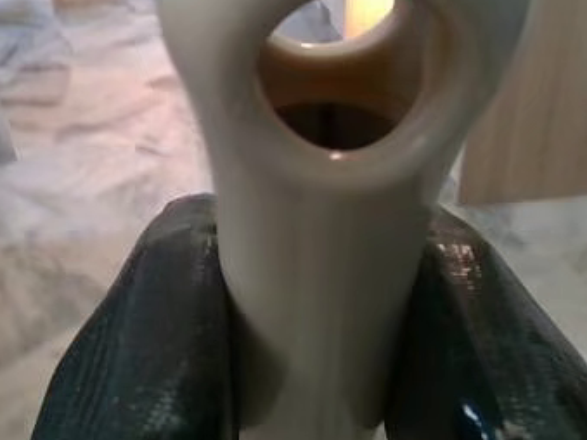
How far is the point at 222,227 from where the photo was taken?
7.1 cm

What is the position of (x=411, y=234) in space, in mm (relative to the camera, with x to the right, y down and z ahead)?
(11, 1, 68)

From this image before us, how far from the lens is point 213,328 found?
0.230 ft

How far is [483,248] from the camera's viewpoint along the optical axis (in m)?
0.09

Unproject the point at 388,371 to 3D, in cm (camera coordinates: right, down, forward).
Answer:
(1.1, 1.7, 8.4)

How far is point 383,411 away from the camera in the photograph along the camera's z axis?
0.09 m

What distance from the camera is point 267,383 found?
7.6cm

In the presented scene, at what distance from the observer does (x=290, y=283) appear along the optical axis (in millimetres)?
67

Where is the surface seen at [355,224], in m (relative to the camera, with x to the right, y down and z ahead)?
(0.006, 0.000, 0.062)

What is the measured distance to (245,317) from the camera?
73 millimetres

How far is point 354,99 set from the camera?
0.07 m

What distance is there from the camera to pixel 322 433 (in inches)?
3.37
